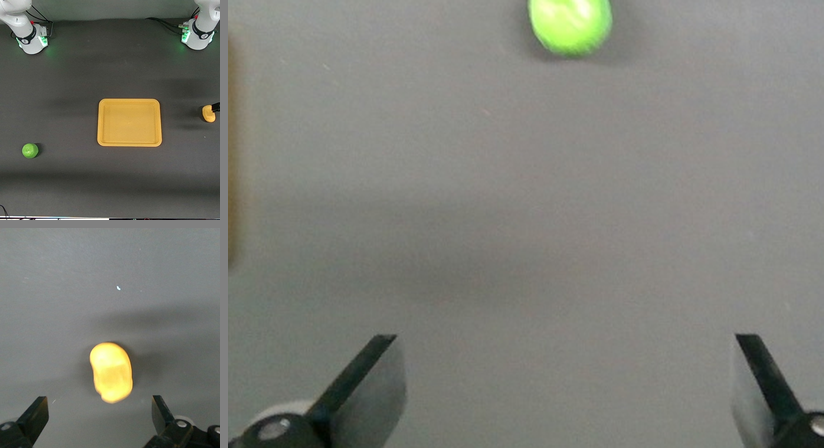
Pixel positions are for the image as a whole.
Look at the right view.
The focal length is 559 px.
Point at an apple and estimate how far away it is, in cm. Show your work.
Pixel: (568, 11)
Edge pixels: (528, 11), (611, 11)
Size in pixels = 611 - 528 = 83 px
True size ~ 7.2 cm
Depth = focal length * true size / size in pixels = 559 * 7.2 / 83 = 48.5 cm
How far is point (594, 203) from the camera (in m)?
0.558
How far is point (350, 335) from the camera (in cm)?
58.6
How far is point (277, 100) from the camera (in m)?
0.548
